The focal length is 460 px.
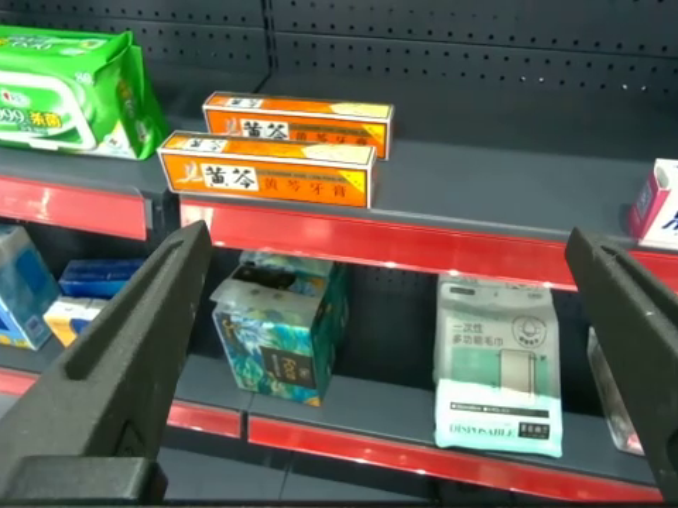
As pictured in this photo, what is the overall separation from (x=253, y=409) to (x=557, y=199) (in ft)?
1.620

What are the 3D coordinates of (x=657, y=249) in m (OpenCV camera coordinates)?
(0.253, -0.004, 0.360)

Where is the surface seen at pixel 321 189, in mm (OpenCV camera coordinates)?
(-14, -53, 391)

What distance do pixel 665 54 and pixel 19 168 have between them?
0.694 meters

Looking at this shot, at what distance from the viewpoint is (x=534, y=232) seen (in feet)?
1.221

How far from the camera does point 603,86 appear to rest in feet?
1.815

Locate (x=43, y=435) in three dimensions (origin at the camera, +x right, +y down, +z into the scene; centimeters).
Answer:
(-4.7, 2.9, 7.5)

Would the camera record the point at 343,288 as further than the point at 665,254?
Yes

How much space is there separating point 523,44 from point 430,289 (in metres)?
0.428

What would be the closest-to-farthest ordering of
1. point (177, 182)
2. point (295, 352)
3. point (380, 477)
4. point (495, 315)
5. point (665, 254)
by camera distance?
point (665, 254) → point (177, 182) → point (295, 352) → point (495, 315) → point (380, 477)

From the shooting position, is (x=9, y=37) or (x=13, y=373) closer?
(x=9, y=37)

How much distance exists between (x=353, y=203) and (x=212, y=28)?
372 millimetres

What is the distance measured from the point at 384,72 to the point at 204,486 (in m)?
0.858

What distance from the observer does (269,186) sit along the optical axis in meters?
0.400

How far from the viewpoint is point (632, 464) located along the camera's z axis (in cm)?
61.4

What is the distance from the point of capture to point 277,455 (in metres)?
0.979

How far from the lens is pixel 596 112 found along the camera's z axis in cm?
52.8

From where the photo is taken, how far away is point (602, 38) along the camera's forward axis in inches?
20.62

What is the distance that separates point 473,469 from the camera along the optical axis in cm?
62.4

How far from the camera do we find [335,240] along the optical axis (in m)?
0.398

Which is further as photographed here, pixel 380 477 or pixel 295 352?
pixel 380 477

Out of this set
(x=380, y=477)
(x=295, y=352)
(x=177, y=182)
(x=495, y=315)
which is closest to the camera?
(x=177, y=182)

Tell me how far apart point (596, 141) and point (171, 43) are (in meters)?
0.542
